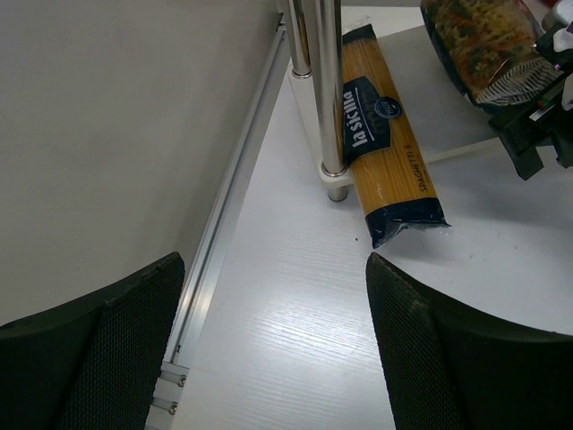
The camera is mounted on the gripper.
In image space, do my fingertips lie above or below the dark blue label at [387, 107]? Below.
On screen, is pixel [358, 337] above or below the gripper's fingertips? Below.
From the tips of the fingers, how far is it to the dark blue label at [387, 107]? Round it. 12 inches.
